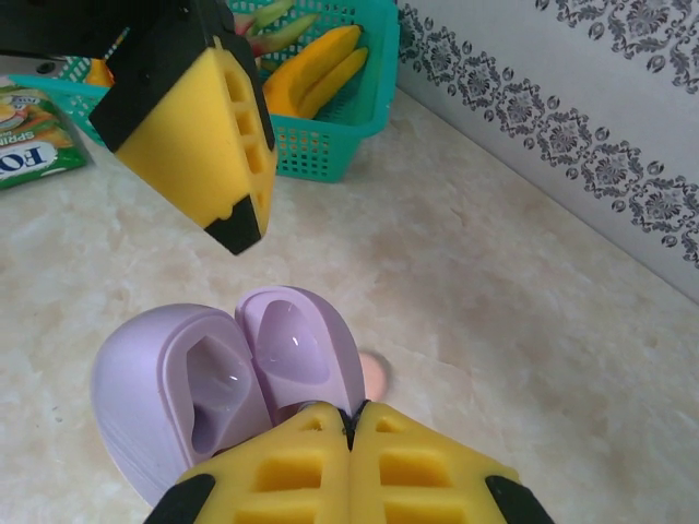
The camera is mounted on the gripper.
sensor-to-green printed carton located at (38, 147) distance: 43.8 cm
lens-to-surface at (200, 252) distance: 42.0 cm
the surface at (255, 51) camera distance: 50.5 cm
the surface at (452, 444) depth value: 7.2 cm
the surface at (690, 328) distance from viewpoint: 43.5 cm
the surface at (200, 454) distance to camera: 7.3 cm
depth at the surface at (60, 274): 39.0 cm
